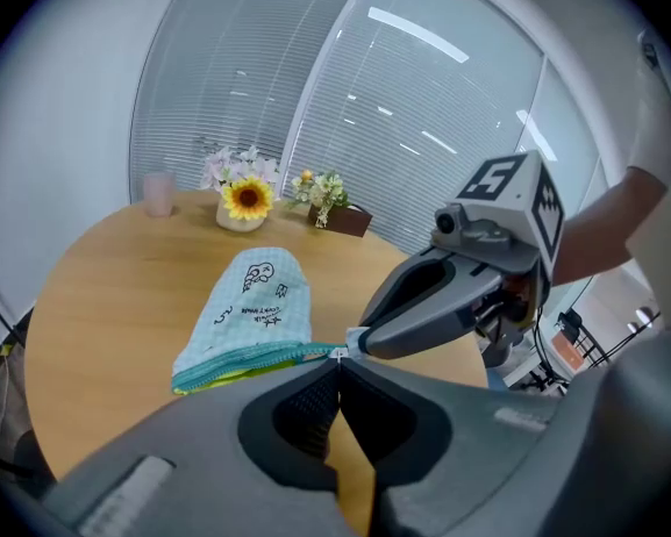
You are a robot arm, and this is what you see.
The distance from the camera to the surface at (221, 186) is 11.9 inches.
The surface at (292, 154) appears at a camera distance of 29.3 inches.
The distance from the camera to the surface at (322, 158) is 29.9 inches.
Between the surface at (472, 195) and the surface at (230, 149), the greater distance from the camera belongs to the surface at (230, 149).
